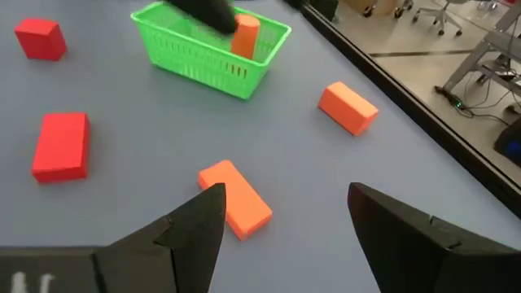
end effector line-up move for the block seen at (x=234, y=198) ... Left: 31 mm and down: 50 mm.
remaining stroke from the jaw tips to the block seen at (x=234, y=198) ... 76 mm.
